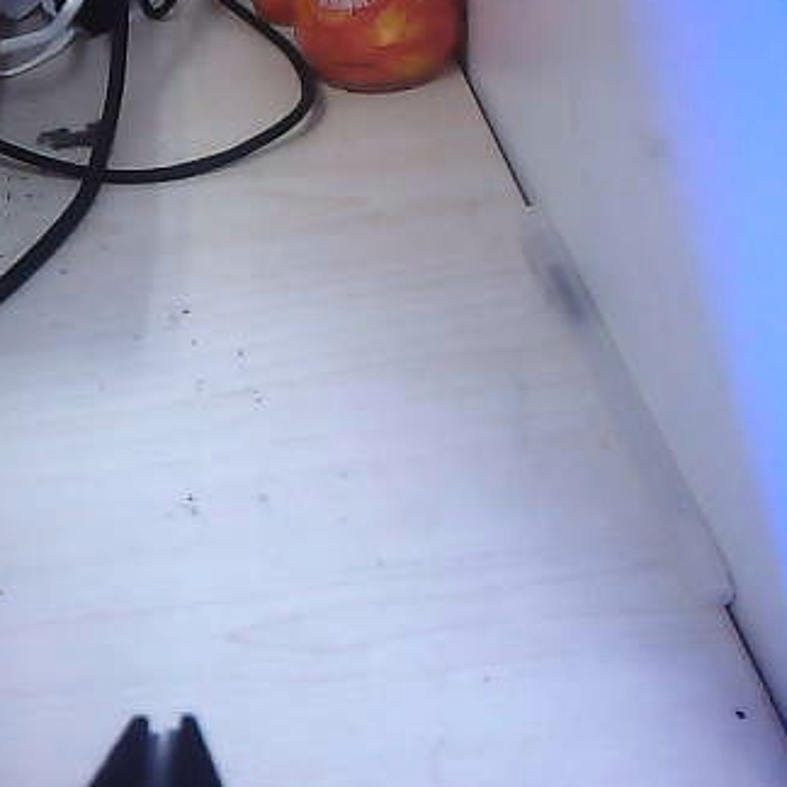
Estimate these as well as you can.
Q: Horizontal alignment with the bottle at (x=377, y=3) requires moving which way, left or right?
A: Right!
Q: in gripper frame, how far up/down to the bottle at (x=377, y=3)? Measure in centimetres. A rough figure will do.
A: Down 5cm.
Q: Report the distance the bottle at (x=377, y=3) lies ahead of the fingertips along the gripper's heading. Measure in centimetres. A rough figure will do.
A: Roughly 36cm.
